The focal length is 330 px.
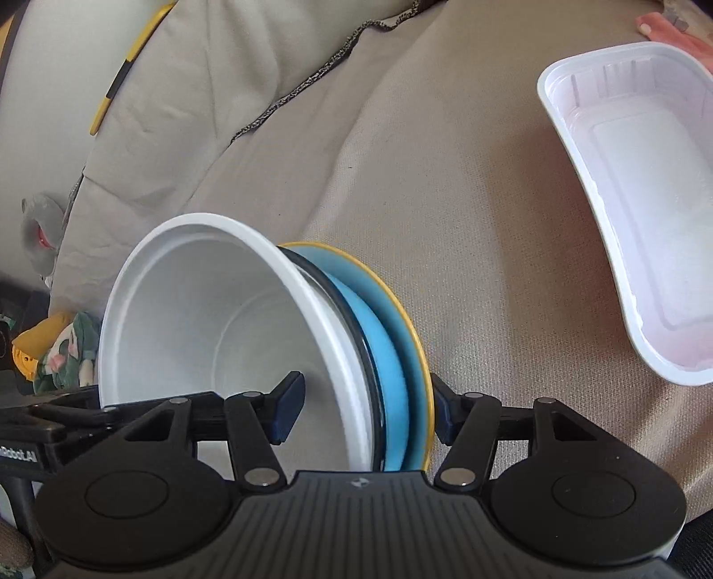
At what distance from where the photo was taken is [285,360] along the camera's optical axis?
146 millimetres

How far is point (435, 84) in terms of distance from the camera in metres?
0.23

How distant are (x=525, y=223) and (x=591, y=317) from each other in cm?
6.0

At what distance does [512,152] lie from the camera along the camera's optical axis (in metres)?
0.17

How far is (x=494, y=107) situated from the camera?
0.19 meters

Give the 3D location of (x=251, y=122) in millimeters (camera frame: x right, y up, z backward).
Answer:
(-187, 305, -489)

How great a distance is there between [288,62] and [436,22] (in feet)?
0.91

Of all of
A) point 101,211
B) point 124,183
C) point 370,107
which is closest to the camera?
point 370,107

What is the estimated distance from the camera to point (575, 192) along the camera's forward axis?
0.465 feet

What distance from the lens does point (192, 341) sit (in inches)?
5.76

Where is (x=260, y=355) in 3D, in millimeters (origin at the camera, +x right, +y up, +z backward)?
(-47, -26, -150)

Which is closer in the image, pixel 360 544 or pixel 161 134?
pixel 360 544

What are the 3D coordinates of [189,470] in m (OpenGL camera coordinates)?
(-0.033, -0.033, -0.053)

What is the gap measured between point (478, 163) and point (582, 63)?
9.7 centimetres

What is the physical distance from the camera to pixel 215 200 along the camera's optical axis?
456mm

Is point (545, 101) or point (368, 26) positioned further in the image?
point (368, 26)

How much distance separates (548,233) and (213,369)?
18.4 cm

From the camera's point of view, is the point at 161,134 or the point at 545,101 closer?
the point at 545,101

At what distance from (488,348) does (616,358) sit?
0.211ft

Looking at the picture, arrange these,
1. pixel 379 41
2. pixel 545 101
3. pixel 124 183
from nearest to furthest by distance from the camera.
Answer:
pixel 545 101
pixel 379 41
pixel 124 183

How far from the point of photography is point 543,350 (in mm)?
135

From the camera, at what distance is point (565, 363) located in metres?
0.13

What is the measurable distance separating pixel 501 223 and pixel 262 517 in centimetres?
17.1
